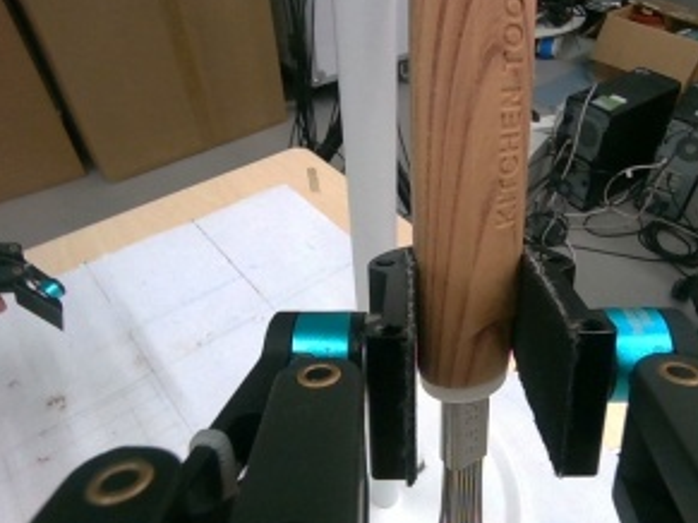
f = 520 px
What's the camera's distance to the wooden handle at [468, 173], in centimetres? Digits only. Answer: 8.7
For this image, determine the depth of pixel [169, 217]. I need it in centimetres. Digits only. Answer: 71.9
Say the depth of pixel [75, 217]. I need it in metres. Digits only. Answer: 1.821
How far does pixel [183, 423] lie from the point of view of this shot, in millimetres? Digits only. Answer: 465
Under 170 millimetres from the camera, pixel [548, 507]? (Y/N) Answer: N
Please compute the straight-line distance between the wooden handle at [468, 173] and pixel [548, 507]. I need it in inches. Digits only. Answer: 15.0
